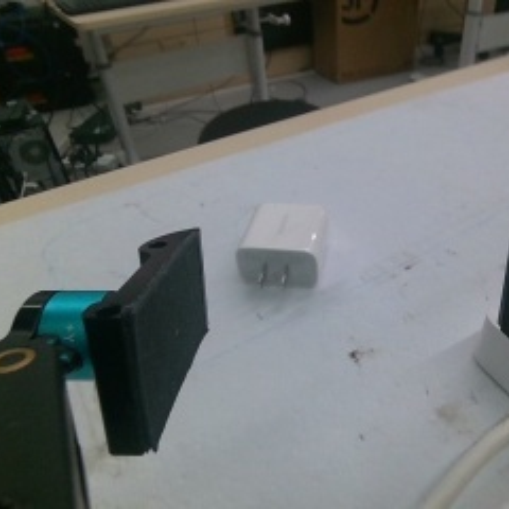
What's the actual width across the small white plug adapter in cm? 4.7 centimetres.
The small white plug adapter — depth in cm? 25.5 centimetres.
